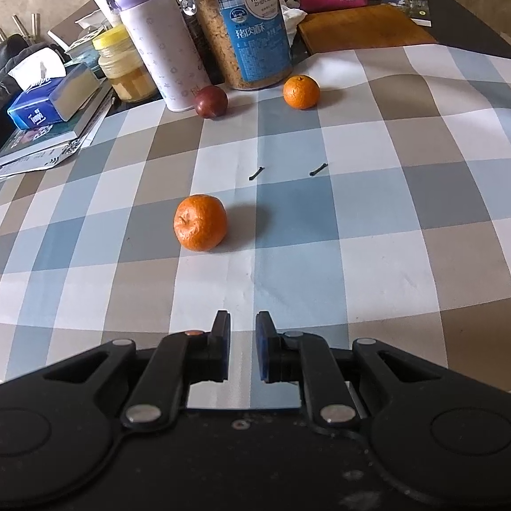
- With left and right reversed by mistake, which of the small mandarin at (301, 92) or the purple flask would be picked as 'the one on the left'?
- The small mandarin.
- Which way should a virtual pan shift the view, right or left, so that the purple flask drifts toward the centre?
- Left.
- Trimming the image upward from its lower edge, which of the purple flask or the larger orange at (200, 223) is the first to be trimmed off?
- The larger orange.
- If the small mandarin at (301, 92) is tapped gently on its left side as the camera sees it, so it shifts a bit, are the dark red fruit at (211, 102) and the small mandarin at (301, 92) further apart or closer together afterwards?
- Further apart.
